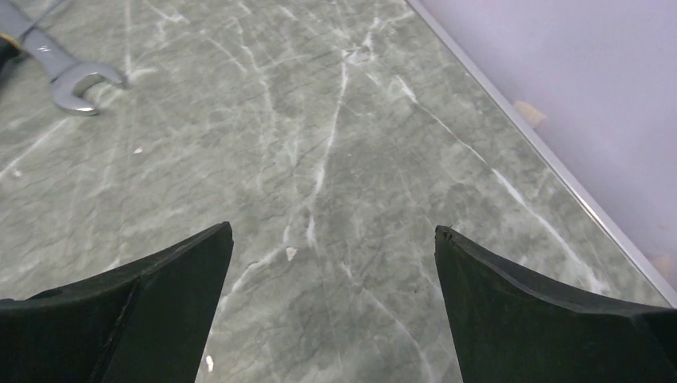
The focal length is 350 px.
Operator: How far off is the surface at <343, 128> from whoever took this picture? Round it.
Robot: Approximately 26 centimeters.
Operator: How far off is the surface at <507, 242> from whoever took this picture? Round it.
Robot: Approximately 23 centimeters.
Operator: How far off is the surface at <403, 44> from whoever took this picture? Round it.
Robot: Approximately 31 centimeters.
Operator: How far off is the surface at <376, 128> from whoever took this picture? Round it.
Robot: Approximately 26 centimeters.
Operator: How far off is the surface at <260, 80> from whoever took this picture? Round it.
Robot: Approximately 28 centimeters.
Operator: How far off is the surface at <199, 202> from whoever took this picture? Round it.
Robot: Approximately 23 centimeters.
